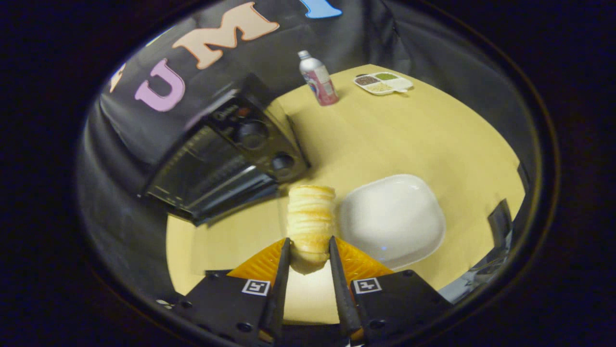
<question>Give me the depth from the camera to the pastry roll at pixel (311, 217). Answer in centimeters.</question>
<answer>13.8 centimeters</answer>
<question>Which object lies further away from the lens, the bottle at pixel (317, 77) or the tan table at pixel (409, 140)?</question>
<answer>The bottle</answer>
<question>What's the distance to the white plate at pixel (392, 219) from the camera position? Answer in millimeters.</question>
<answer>188 millimeters</answer>
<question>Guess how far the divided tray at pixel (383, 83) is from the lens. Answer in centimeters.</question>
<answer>34.5 centimeters</answer>
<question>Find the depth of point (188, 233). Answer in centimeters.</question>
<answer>32.4 centimeters</answer>
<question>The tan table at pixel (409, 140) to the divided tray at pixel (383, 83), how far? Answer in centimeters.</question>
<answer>25.9 centimeters</answer>
